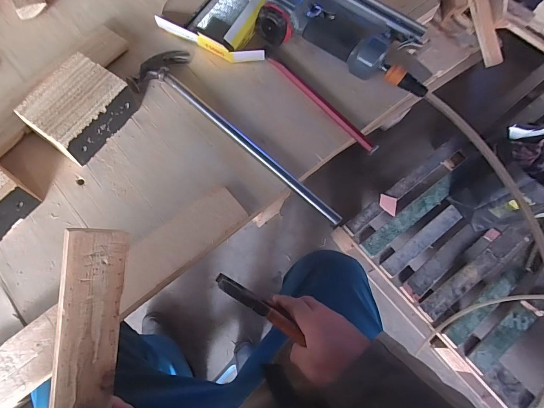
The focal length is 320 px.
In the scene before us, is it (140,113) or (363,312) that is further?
(363,312)

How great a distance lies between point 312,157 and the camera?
481 mm

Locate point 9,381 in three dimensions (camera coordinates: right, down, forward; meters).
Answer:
(-0.288, 0.195, 0.311)

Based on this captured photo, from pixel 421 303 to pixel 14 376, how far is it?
927mm

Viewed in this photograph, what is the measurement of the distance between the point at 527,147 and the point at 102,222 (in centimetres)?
107.8

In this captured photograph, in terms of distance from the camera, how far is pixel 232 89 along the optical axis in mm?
503

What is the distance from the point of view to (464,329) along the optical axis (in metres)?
0.91

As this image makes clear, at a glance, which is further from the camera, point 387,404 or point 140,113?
point 140,113

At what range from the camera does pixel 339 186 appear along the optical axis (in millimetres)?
1122

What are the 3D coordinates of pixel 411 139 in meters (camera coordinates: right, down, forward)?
(0.495, -0.228, 1.258)

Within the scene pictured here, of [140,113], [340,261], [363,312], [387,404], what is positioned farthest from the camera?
[340,261]

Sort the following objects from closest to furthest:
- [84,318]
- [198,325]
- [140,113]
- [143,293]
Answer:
[84,318] → [143,293] → [140,113] → [198,325]

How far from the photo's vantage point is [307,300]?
1.398 feet

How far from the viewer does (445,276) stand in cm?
96.8

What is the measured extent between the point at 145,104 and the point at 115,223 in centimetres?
18.9

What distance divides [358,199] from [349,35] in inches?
27.39

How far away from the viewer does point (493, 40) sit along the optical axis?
1.10 m

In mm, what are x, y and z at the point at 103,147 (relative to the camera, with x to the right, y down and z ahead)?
(-242, -81, 439)

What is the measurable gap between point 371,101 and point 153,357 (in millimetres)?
620

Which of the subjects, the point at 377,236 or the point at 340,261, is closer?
the point at 340,261

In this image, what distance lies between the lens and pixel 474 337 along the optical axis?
91.2 centimetres

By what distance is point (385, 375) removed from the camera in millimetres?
343

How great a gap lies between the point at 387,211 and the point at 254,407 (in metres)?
0.76
